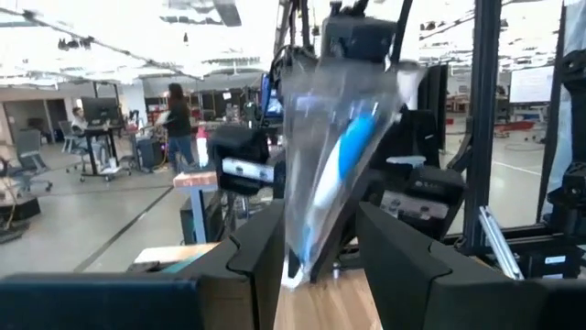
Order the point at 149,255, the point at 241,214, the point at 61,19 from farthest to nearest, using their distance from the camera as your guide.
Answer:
the point at 61,19 → the point at 241,214 → the point at 149,255

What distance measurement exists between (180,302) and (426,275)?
48mm

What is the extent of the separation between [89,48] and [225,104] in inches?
90.11

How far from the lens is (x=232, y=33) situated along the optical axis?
499.9cm

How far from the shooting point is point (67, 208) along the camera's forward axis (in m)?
4.019

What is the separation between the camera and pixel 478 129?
57.7cm

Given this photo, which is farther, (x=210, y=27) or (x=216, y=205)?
(x=210, y=27)

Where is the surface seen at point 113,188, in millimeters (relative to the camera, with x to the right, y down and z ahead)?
(-3039, 351, 4947)

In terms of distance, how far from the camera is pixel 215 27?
16.229 ft

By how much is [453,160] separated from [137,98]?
5595 mm

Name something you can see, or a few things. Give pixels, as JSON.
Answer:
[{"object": "blue handle", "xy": [352, 151]}, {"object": "person", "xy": [179, 115]}, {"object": "clear wrapper", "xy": [311, 156]}]

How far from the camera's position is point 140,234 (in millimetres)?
3038

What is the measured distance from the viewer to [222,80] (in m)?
5.165

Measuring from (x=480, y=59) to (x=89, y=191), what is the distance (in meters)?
5.757

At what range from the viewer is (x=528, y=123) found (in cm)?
480.7

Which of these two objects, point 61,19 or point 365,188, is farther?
point 61,19

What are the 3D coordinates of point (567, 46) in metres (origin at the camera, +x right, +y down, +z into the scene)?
(1.800, -0.799, 1.940)

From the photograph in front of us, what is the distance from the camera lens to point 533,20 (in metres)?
4.435
